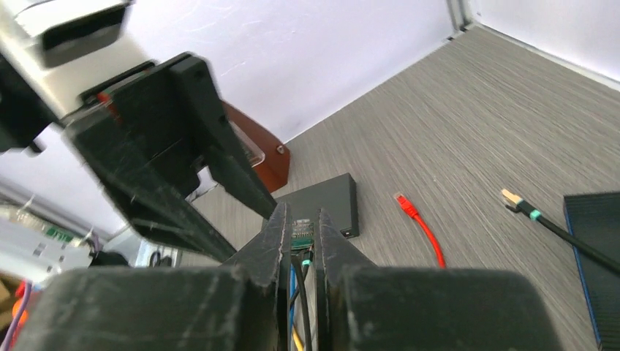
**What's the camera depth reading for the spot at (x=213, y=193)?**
about 71.4 cm

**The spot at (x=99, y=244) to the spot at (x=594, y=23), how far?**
about 105.0 cm

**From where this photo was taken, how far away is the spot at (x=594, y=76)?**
about 39.7 cm

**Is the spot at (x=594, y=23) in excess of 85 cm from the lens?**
no

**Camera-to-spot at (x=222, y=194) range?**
about 68.6 cm

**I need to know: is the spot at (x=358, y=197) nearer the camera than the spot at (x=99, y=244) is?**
yes

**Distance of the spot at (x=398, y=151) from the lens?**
about 49.4 cm

